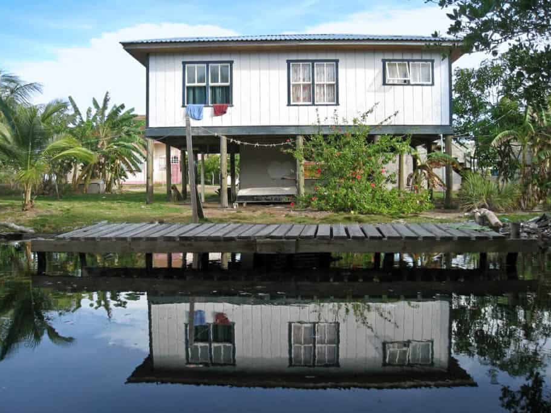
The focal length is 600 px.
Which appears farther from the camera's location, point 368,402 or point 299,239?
point 299,239

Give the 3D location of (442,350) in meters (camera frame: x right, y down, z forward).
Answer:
(1.47, 1.26, 5.26)

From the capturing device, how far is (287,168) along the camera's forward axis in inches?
926

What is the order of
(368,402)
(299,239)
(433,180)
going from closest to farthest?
(368,402)
(299,239)
(433,180)

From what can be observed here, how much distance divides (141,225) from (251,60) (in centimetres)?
1076

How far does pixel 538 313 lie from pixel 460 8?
3.81 metres

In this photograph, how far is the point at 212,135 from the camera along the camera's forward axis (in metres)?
20.8

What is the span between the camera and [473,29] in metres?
4.36

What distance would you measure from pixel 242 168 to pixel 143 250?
14.6 metres

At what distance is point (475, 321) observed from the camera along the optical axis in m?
6.21

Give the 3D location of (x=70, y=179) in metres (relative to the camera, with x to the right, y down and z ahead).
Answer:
(-12.83, -1.70, 37.08)

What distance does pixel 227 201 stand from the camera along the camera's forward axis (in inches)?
820

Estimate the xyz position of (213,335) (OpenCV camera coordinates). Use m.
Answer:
(-0.60, 1.25, 5.78)

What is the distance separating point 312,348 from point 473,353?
1387 millimetres

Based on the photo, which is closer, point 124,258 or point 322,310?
point 322,310

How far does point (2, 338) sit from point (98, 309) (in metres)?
1.37

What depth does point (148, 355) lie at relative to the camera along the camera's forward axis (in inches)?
204

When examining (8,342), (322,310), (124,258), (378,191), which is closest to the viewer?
(8,342)

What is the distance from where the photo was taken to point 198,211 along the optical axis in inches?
596

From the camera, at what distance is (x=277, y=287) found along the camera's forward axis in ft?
26.8

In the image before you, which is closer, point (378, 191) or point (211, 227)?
point (211, 227)

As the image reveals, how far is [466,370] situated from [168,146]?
756 inches

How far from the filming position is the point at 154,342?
18.3ft
